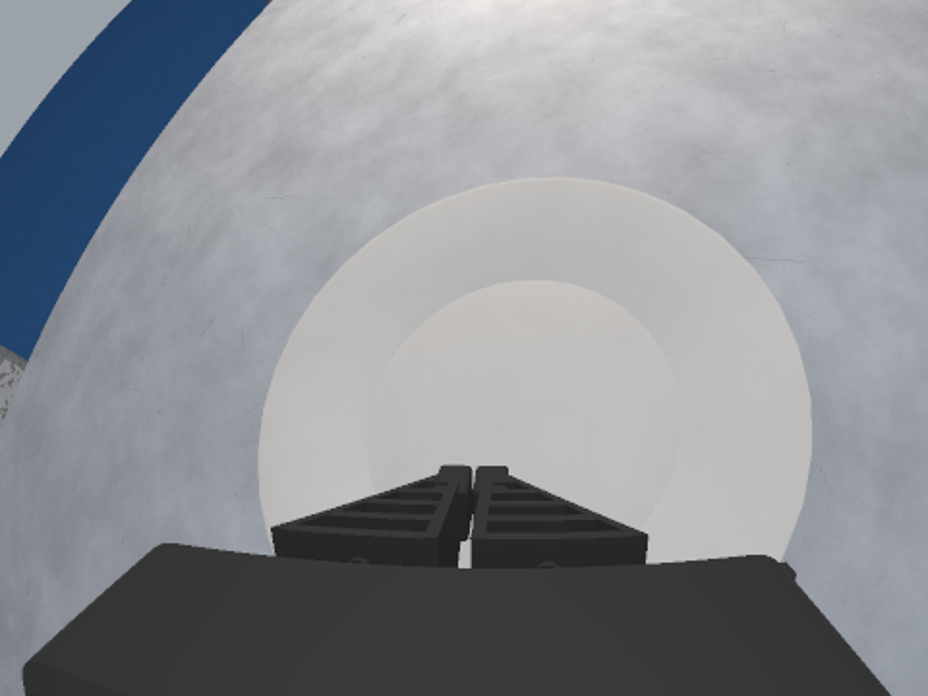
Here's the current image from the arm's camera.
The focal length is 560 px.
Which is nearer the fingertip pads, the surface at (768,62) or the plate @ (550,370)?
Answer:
The plate @ (550,370).
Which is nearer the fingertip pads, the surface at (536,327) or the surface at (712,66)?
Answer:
The surface at (536,327).
